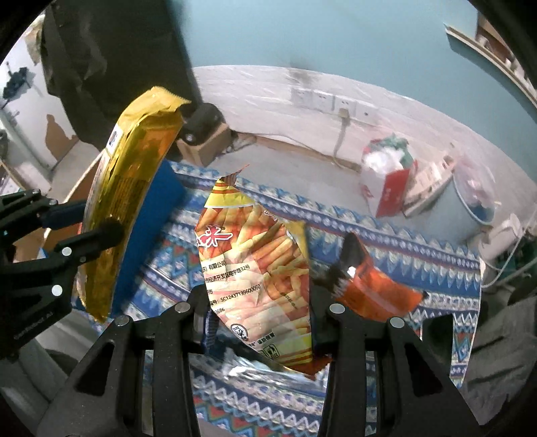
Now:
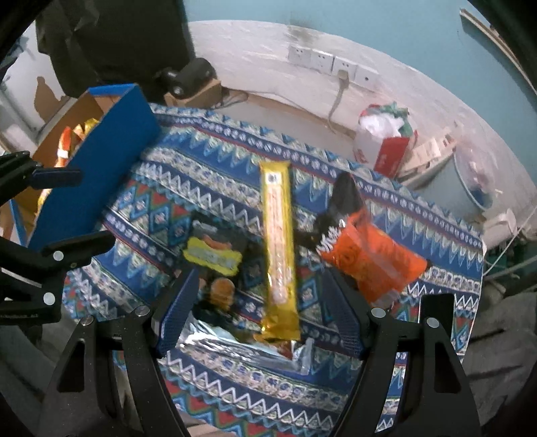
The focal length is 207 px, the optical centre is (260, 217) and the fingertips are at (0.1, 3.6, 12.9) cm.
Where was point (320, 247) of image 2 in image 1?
[333, 294]
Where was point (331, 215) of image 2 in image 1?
[340, 267]
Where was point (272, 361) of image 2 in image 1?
[300, 383]
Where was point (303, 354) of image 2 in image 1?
[324, 376]
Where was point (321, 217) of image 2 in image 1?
[333, 267]
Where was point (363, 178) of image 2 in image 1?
[367, 228]
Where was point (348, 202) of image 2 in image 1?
[354, 258]
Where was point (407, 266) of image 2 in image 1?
[406, 300]
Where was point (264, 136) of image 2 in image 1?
[281, 199]
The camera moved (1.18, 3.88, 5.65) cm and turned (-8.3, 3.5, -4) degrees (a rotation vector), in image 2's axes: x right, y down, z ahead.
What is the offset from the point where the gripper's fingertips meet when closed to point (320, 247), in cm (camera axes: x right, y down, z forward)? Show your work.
In image 1: (333, 294)
Lens distortion: too large to triangulate
Estimated depth ≈ 20.9 cm
Right of the camera ≈ 6.3 cm
Down from the camera ≈ 3.2 cm
From the fingertips = (right, down, depth) − fingertips = (6.3, 3.2, 20.9) − (0.1, 3.6, 12.9) = (6.2, -0.4, 8.0) cm
Between the fingers? no
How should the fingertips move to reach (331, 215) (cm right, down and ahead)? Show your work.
In image 1: (340, 267)
Lens distortion: too large to triangulate
Estimated depth ≈ 20.9 cm
Right of the camera ≈ 7.4 cm
Down from the camera ≈ -0.2 cm
From the fingertips = (right, down, depth) − fingertips = (7.4, -0.2, 20.9) − (0.1, 3.6, 12.9) = (7.3, -3.8, 8.0) cm
Between the fingers? no
